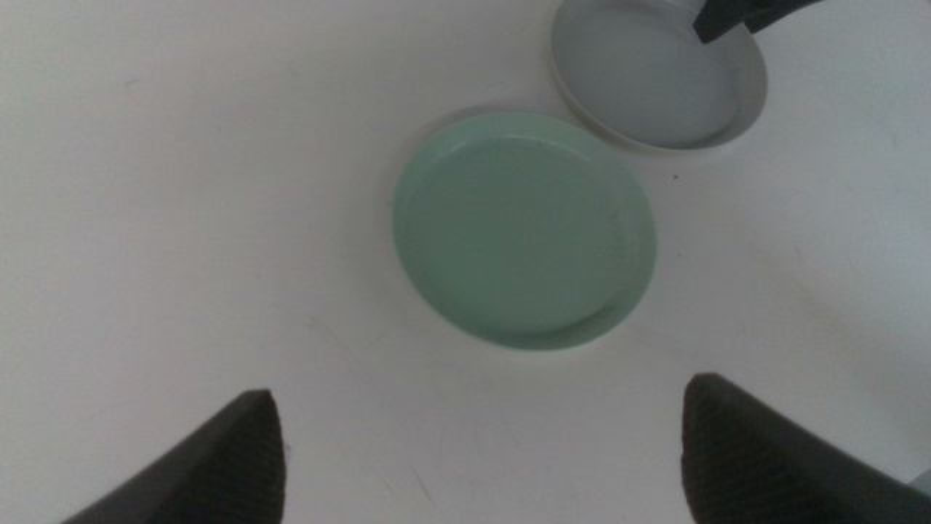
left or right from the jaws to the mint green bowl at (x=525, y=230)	right
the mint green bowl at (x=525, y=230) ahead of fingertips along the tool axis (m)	0.340
